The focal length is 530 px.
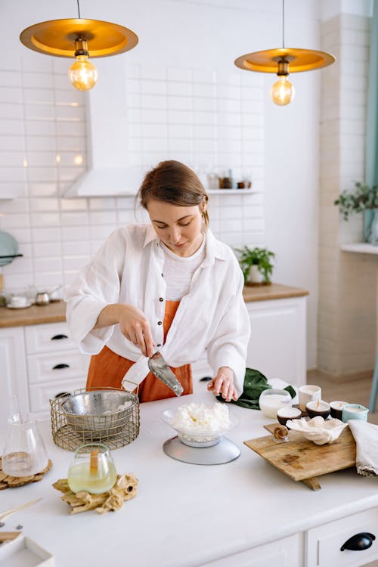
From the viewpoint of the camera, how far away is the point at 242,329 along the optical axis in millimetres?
2006

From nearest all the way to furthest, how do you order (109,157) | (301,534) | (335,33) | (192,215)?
(301,534) < (192,215) < (109,157) < (335,33)

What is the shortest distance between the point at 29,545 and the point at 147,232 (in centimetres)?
114

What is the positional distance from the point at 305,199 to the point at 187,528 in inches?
149

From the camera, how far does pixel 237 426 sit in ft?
5.48

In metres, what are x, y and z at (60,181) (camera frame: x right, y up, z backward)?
(-0.90, 0.72, -3.73)

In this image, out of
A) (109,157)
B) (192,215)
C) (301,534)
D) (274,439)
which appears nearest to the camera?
(301,534)

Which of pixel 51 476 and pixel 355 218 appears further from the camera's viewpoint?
pixel 355 218

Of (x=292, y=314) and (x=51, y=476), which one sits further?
(x=292, y=314)

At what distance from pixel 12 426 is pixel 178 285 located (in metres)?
0.83

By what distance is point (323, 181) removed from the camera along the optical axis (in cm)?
460

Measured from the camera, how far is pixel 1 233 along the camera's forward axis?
3.53 meters

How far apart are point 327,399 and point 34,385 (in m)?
2.22

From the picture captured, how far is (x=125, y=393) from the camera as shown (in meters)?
1.74

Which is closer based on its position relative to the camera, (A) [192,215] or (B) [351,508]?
(B) [351,508]

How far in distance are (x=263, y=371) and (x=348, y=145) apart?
202 cm

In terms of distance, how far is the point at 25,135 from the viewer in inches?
141

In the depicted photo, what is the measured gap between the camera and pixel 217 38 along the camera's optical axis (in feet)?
13.3

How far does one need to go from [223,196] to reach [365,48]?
5.58 feet

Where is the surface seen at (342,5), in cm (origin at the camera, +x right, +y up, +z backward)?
(121, 219, -419)

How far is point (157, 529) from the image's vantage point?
1.19 meters

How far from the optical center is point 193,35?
397 cm

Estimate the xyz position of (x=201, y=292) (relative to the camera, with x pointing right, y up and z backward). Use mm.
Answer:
(46, -32, -1940)
